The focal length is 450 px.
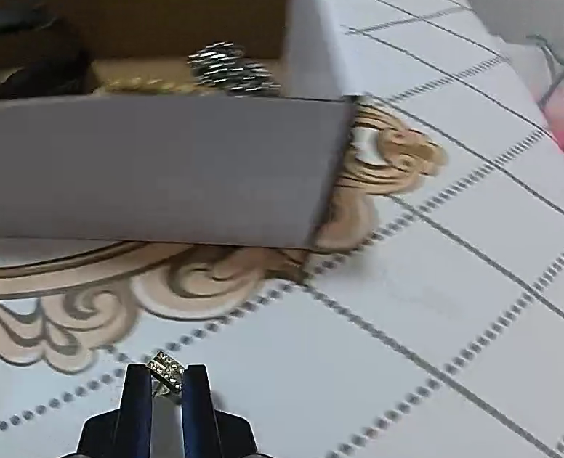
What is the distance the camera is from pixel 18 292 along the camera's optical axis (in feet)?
0.44

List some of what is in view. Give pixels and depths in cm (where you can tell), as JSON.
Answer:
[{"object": "black band", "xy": [1, 54]}, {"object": "patterned table", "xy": [422, 351], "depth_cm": 14.6}, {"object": "silver chain", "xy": [231, 64]}, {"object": "white cardboard box", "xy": [95, 162], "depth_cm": 11.7}, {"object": "small gold ring", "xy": [166, 369]}]

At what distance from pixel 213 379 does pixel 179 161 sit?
0.07 m

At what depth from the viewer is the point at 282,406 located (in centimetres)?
12.9

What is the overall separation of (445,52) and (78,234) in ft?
0.77

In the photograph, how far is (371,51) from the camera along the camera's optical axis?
0.781 ft

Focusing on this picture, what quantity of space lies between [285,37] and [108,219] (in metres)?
0.13

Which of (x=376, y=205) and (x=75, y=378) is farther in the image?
(x=376, y=205)

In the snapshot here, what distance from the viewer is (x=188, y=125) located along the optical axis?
10.8 centimetres

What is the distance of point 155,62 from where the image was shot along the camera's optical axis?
207 mm

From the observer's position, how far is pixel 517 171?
0.666ft

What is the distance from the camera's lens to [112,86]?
190 millimetres

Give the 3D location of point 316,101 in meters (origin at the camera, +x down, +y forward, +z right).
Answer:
(-0.030, 0.104, 0.009)

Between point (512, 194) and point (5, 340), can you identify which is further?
point (512, 194)

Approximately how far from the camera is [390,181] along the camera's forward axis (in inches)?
7.26

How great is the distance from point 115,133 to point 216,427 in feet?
0.25

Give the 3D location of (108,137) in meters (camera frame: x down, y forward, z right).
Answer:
(-0.025, 0.109, -0.044)
